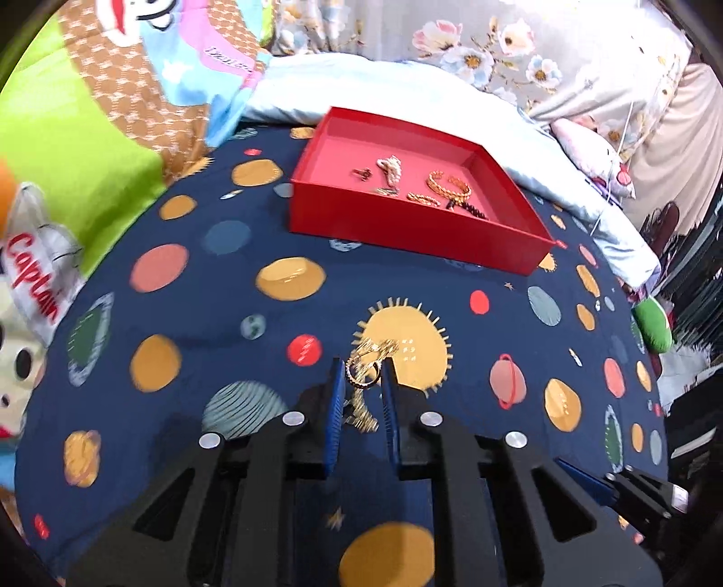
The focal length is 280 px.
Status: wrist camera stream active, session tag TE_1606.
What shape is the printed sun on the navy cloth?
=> The printed sun is round, with short rays around its edge.
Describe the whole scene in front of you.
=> Your dark gripper reaches over a navy cloth printed with colourful planets and stars, with a small gold-coloured piece of jewellery between its blue-tipped fingers. Beyond it, a red box holds several more pieces of jewellery. Brightly printed fabric lies on the left, and pale and floral fabrics are at the back.
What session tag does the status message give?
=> The session tag is TE_1606.
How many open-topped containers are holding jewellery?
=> There is one container holding jewellery.
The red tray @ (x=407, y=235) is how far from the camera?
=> From the lens, the red tray @ (x=407, y=235) is about 219 mm away.
